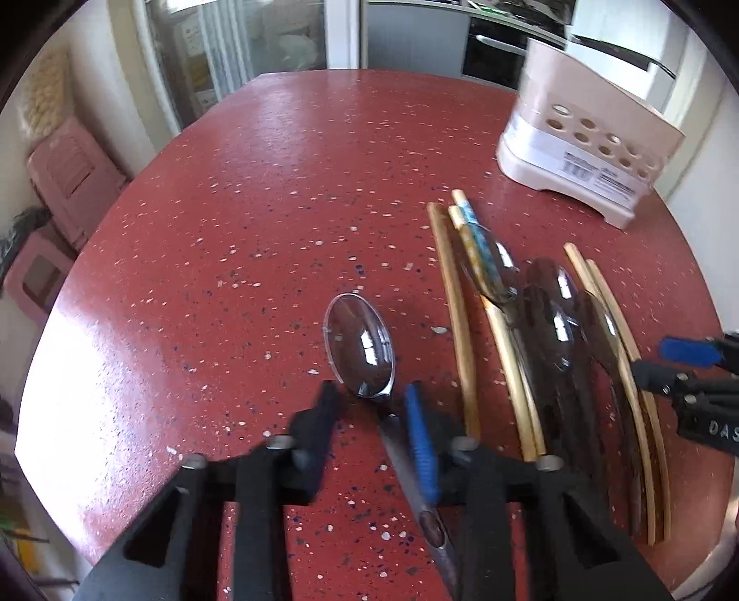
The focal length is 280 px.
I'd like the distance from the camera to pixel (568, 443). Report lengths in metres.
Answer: 0.111 m
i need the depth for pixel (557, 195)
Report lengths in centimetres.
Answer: 21.0 cm
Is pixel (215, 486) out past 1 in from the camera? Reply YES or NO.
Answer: YES
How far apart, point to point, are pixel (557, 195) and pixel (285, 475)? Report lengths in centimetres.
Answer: 29.0 cm
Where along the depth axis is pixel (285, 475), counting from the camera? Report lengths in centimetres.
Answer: 7.0 cm
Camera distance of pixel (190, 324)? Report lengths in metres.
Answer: 0.147 m
